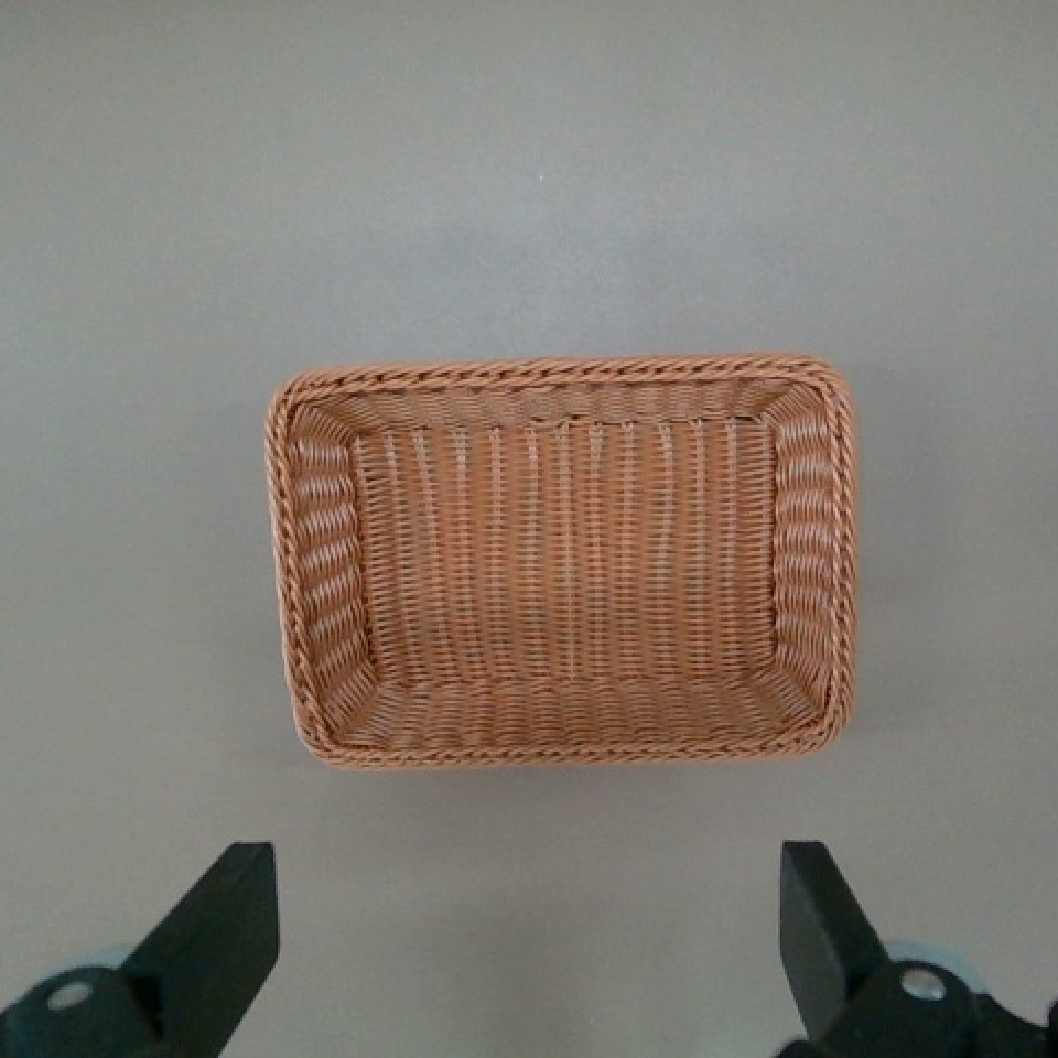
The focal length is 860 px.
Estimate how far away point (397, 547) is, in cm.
56.2
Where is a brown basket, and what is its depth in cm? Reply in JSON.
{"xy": [549, 560], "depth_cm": 56.5}
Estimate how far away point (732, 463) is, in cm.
55.8
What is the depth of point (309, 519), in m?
0.515
